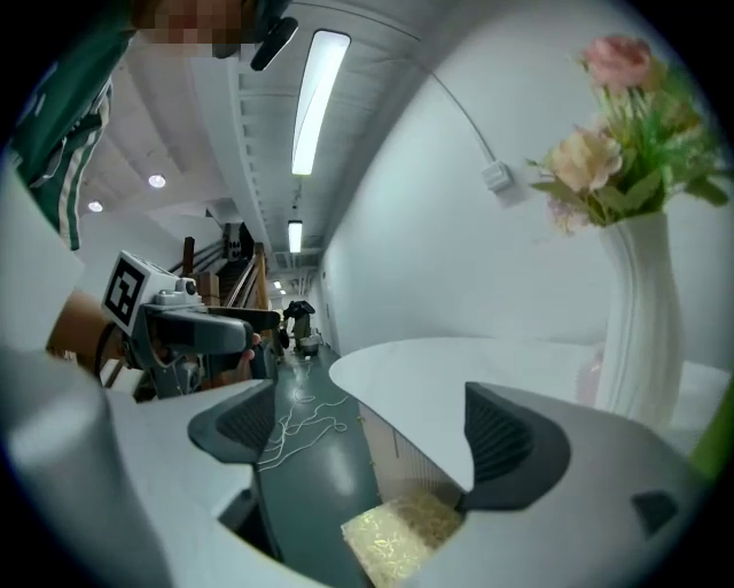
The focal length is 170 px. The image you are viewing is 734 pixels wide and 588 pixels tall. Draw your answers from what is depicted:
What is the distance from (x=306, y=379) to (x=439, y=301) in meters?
2.365

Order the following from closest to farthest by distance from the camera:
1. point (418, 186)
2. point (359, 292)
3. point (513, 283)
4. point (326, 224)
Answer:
1. point (513, 283)
2. point (418, 186)
3. point (359, 292)
4. point (326, 224)

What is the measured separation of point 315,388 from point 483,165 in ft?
8.312

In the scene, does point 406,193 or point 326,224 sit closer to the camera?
point 406,193

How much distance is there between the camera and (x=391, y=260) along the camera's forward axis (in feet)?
3.989

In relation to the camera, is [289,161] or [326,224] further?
[326,224]

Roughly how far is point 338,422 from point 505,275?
5.147 ft

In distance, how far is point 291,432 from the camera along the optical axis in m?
1.131

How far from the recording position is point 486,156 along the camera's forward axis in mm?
469

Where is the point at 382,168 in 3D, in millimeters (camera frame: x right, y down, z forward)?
(109, -961, 1148)

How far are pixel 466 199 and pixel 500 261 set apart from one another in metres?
0.295

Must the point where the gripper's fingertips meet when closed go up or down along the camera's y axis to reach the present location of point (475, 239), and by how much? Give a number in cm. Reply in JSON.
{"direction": "up", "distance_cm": 27.1}

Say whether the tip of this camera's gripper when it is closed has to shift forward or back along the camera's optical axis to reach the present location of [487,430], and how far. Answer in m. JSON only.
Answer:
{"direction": "back", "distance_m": 0.055}

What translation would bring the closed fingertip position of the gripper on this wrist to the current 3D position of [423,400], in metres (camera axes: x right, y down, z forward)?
(0.117, 0.156, 0.195)

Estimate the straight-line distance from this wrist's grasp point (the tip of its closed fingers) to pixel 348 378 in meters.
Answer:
0.413

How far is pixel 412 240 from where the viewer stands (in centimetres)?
97.6

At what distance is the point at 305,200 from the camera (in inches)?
87.58

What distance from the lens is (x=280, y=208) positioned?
2.282 m

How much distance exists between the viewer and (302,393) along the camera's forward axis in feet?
6.232

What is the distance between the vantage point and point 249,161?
1317 millimetres

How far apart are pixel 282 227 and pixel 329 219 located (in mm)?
886

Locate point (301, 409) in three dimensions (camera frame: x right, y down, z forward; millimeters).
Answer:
(-683, 1172, 1512)

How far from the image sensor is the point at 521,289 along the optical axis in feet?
1.523

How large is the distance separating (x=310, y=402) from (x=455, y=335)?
5.586 feet

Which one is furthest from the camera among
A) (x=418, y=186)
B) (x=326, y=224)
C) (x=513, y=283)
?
(x=326, y=224)

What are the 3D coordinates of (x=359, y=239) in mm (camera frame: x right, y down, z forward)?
(-89, -567, 1739)

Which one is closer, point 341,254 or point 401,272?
point 401,272
